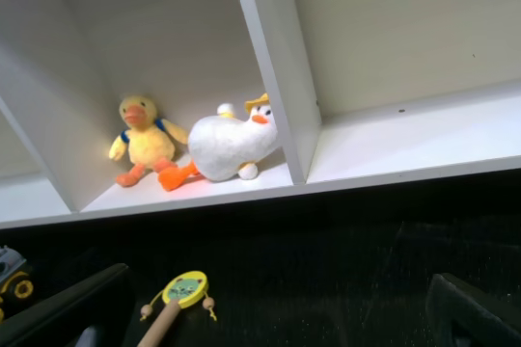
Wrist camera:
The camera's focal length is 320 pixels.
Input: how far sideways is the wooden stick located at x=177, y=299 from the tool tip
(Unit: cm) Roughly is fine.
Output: Taken left-right from the claw, the wooden stick located at x=177, y=299 is located 12 centimeters to the left.
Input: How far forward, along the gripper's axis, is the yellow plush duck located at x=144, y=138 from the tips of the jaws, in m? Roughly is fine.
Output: Looking down the gripper's axis, the fingertips are behind the yellow plush duck located at x=144, y=138 by 0.28 meters.
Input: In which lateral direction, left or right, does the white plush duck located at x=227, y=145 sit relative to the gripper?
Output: The white plush duck located at x=227, y=145 lies to the gripper's left.
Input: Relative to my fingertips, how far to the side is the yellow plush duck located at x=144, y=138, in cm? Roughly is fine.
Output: The left-right offset of the yellow plush duck located at x=144, y=138 with respect to the end effector is 20 centimeters to the left.
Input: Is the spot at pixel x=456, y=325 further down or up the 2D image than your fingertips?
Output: The spot at pixel x=456, y=325 is further down in the 2D image.
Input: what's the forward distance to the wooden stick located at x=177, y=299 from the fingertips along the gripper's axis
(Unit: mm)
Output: For the fingertips to be even with the wooden stick located at x=177, y=299, the arm must advance 122 millimeters.
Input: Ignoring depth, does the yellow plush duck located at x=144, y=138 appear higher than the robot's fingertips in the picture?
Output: Yep.
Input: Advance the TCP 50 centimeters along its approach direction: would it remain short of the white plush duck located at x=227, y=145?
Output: nope
